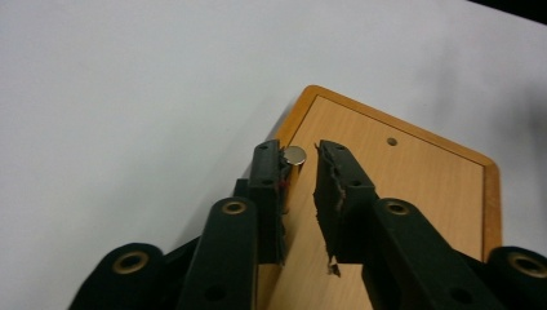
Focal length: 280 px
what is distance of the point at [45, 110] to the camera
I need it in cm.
Estimated at 16.7 centimetres.
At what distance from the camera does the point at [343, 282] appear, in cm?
Somewhere near 11.3 centimetres.
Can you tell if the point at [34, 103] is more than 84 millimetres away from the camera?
Yes
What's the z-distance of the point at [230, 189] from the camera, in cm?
Depth: 15.4 centimetres.
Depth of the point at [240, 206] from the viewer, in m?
Depth: 0.070 metres.
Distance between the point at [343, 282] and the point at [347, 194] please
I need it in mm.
I get 56 millimetres.
